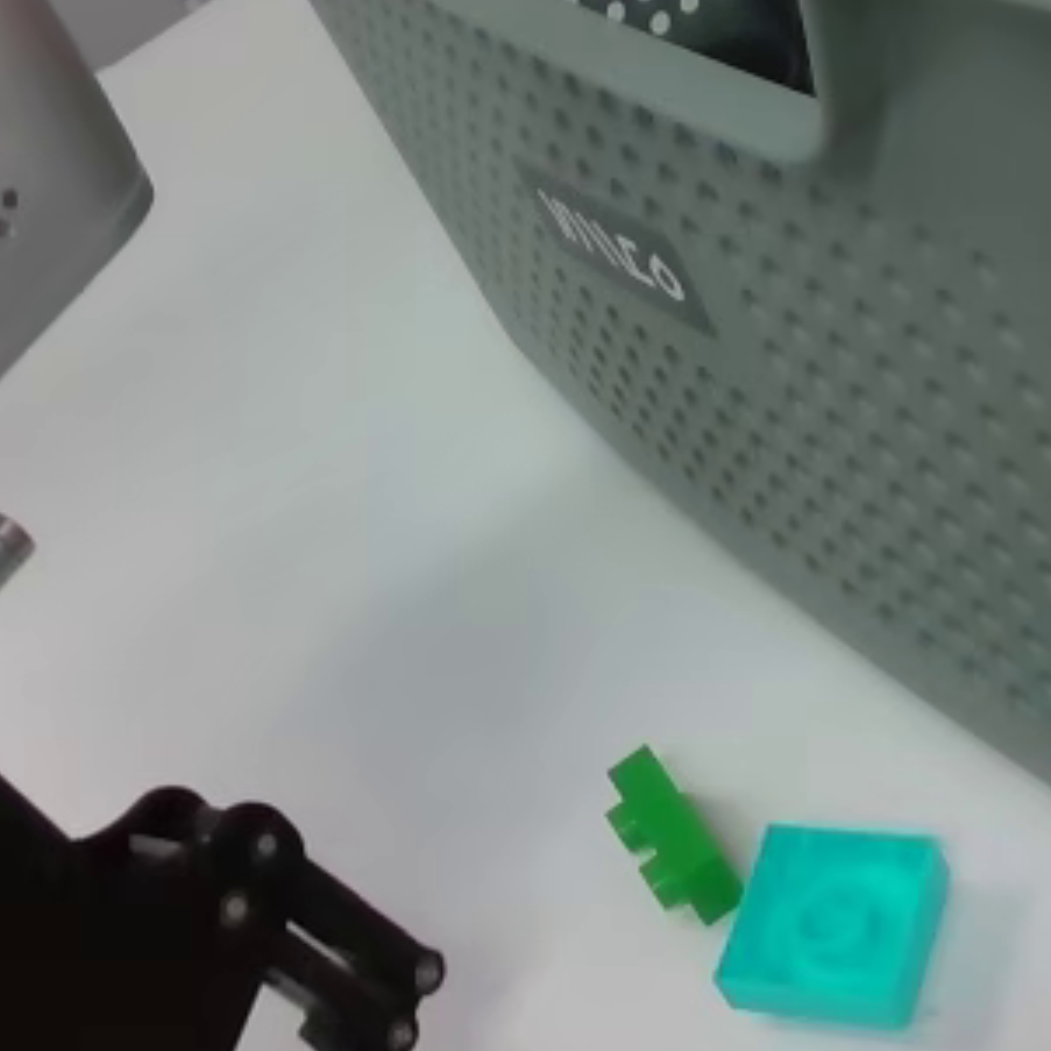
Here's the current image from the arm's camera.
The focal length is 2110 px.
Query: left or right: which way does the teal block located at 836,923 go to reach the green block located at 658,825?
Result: Left
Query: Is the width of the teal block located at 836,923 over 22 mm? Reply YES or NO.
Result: YES
